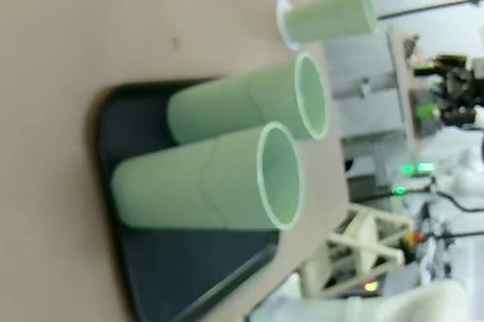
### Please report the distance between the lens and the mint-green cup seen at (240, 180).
Around 15.3 inches.

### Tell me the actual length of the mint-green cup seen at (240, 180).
Around 6.8 inches.

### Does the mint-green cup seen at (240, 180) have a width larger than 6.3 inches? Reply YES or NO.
NO.

